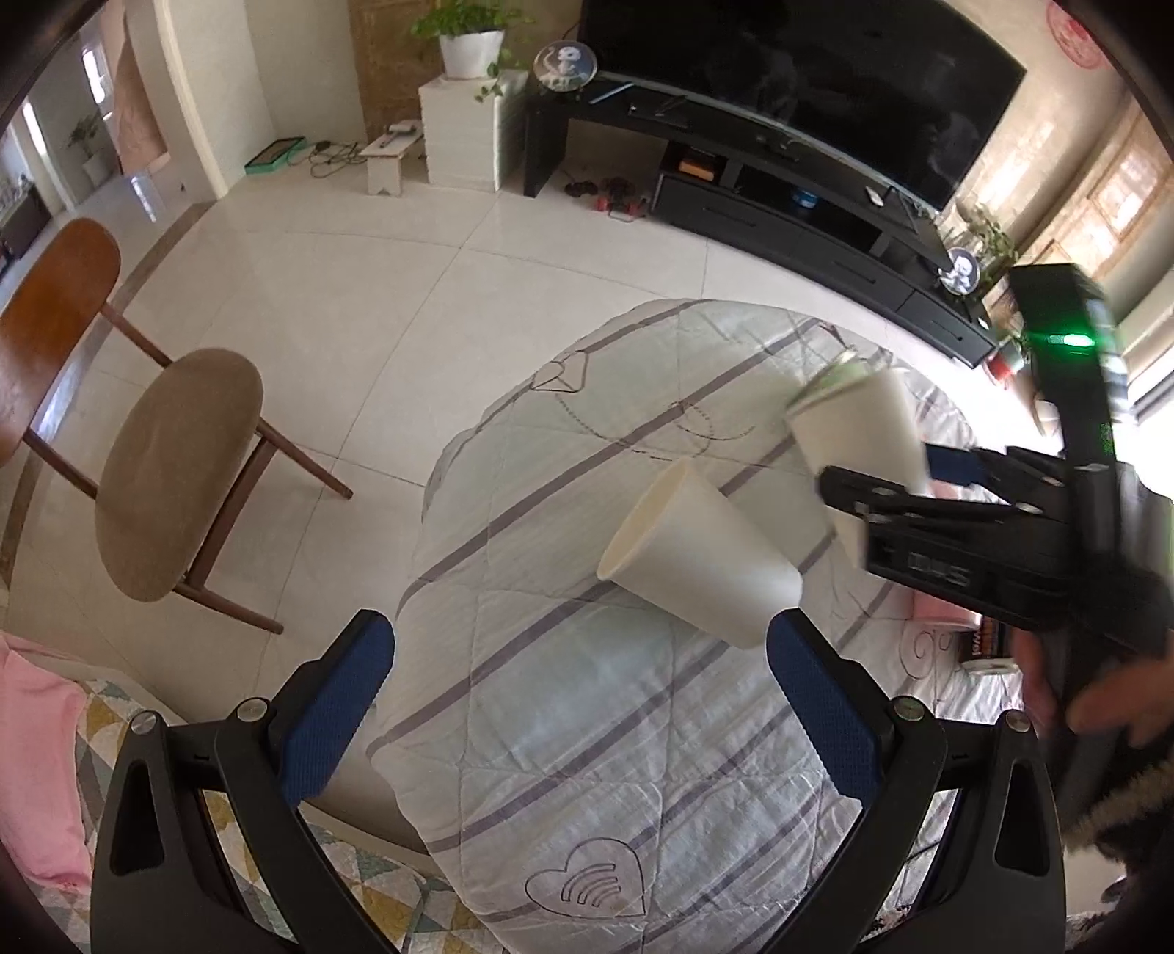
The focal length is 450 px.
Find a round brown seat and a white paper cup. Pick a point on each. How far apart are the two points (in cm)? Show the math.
Round brown seat: at (218, 389), depth ≈ 55.8 cm
White paper cup: at (687, 551), depth ≈ 19.0 cm
Difference in the image plane ≈ 66.0 cm
Depth difference = 55.8 - 19.0 = 36.8 cm
Distance = sqrt(difference in the image plane^2 + depth difference^2) = sqrt(66.0^2 + 36.8^2) = 75.6 cm
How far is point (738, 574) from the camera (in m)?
0.194
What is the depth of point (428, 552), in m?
0.242
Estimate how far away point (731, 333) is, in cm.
31.4
